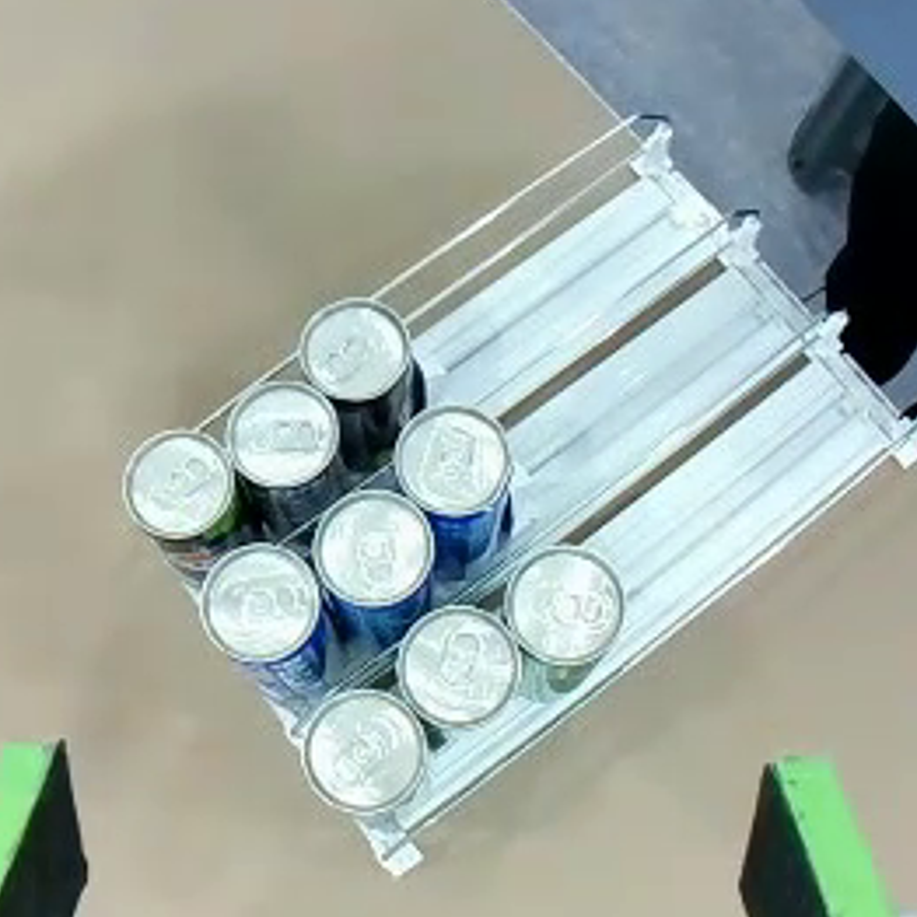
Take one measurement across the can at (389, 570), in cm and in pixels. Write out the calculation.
Real size ≈ 4.6 cm
Opposite edges: (320, 570), (428, 570)
Size in the image = 428 − 320 = 108 px
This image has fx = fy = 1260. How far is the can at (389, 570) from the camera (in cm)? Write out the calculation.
Depth = focal length × real size / size in the image = 1260 × 4.6 / 108 = 53.7 cm
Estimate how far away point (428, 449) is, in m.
0.549
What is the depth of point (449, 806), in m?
0.631
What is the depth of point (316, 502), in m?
0.602
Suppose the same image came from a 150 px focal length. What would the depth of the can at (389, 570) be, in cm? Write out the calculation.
Depth = focal length × real size / size in the image = 150 × 4.6 / 108 = 6.4 cm
